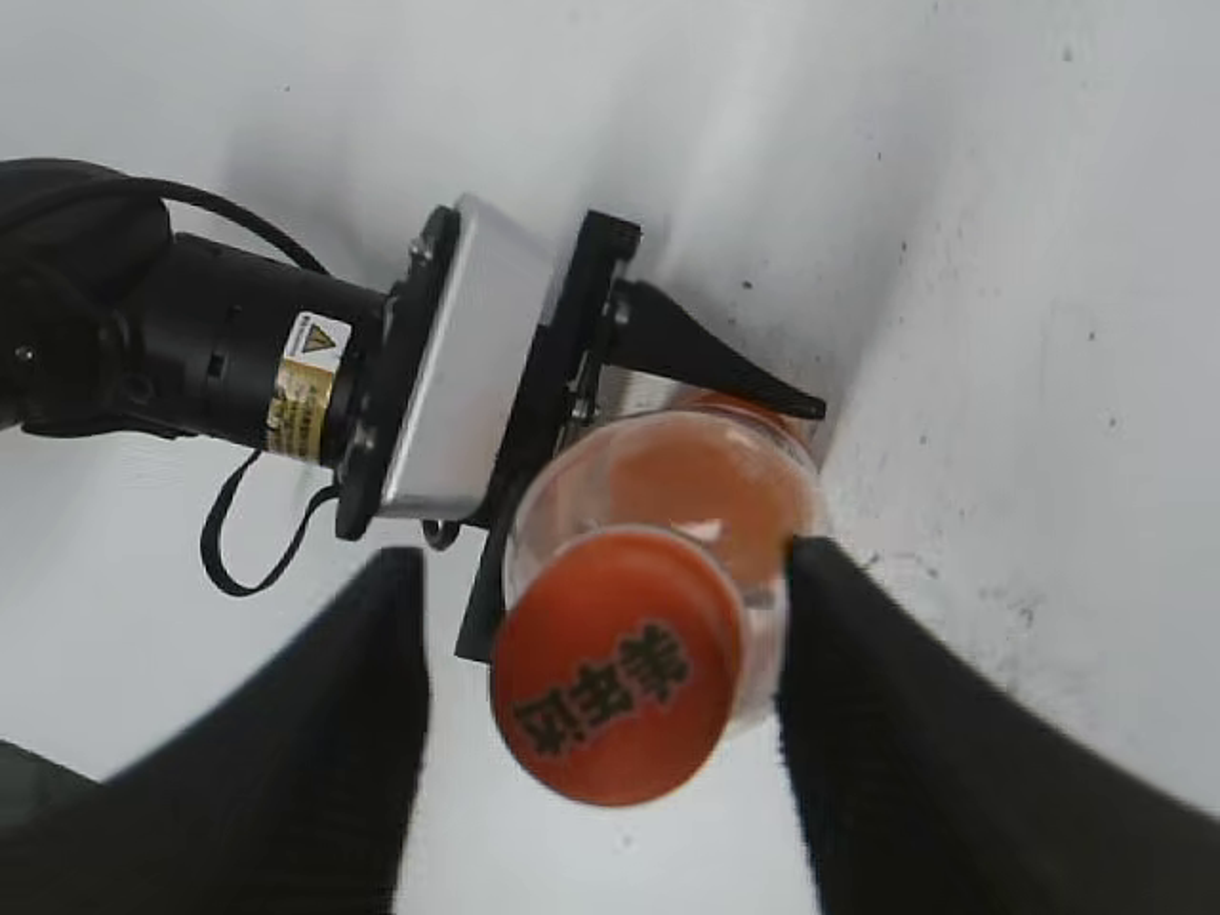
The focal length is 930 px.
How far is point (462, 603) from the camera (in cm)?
36.5
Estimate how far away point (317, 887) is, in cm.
7.7
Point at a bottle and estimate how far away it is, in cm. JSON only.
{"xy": [645, 591], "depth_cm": 11.6}
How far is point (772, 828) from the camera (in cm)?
34.7
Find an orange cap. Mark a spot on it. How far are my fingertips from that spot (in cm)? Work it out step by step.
Where the fingertips would meet: pixel (604, 619), depth ≈ 12.1 cm
Orange cap: pixel (616, 662), depth ≈ 11.3 cm
Forward = object depth − fingertip depth = 11.3 − 12.1 = -0.8 cm
Right of the fingertips ≈ 0.1 cm
Down from the fingertips ≈ 0.3 cm
Straight-line distance = √(forward² + right² + down²) = √((-0.8)² + 0.1² + 0.3²) = 0.9 cm
